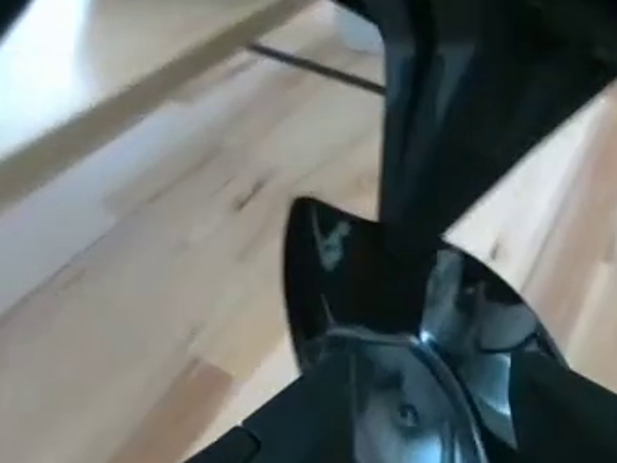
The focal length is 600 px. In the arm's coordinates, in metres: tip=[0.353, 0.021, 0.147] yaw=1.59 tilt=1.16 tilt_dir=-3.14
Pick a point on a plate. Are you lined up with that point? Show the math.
Plate: pixel (415, 401)
Going straight down, the gripper lands at: (425, 448)
Offset right in the picture: about -0.002 m
Offset up in the picture: about 0.012 m
Picture right, in the arm's axes = (cos(yaw), sin(yaw)) = (cos(1.59), sin(1.59)) = (-0.019, 1.000)
Picture up, in the arm's axes = (-sin(yaw), cos(yaw)) = (-1.000, -0.019)
Move = offset right * picture right + offset up * picture up = -0.002 * (-0.019, 1.000) + 0.012 * (-1.000, -0.019) = (-0.012, -0.002) m
New position = tip + move = (0.353, 0.021) + (-0.012, -0.002) = (0.341, 0.019) m
Length of the move = sqrt((-0.012)^2 + (-0.002)^2) = 0.012 m
Lined up (within 0.02 m)? 0.012 < 0.02, so yes
